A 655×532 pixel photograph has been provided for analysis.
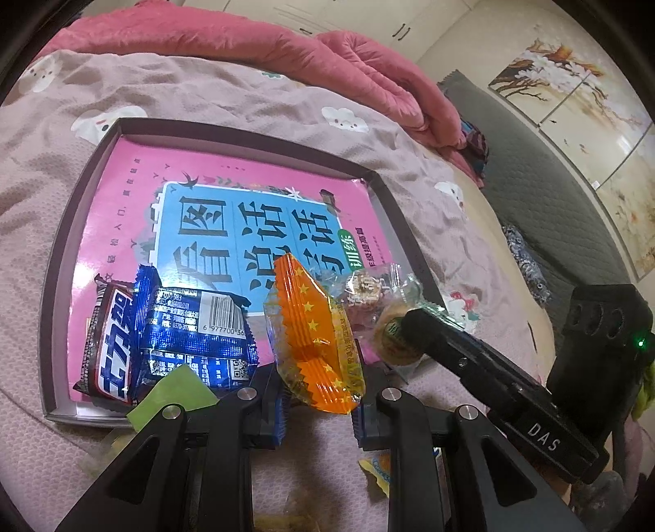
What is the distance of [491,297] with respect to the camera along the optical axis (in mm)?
382

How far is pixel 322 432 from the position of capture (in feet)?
0.475

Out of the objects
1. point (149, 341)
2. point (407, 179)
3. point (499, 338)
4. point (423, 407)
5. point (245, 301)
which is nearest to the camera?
point (423, 407)

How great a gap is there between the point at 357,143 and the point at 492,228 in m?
0.817

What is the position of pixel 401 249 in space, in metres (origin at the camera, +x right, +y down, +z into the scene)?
(0.089, -0.035, 0.274)

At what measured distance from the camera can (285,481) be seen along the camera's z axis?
0.375 ft

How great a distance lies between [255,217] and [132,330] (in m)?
0.134

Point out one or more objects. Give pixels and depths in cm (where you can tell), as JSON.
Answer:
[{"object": "round wrapped cake", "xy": [389, 338], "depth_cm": 13.7}, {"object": "orange pack", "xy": [313, 332], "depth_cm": 7.2}, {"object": "tray", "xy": [62, 229]}, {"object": "green scrap", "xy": [172, 391], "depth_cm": 7.6}, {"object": "brown bar", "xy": [107, 342]}, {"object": "pink book", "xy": [123, 197], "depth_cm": 13.8}]

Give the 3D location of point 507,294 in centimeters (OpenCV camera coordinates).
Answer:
(36.9, 2.9, 40.5)

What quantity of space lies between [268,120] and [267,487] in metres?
0.363

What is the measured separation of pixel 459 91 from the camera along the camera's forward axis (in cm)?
134.2

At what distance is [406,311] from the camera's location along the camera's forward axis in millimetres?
137

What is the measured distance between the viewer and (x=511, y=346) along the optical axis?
33.0 centimetres

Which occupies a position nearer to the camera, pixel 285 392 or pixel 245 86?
pixel 285 392

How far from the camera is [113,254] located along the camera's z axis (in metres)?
0.121

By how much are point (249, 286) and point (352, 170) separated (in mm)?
204

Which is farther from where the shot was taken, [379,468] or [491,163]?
[491,163]

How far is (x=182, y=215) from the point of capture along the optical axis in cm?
16.3
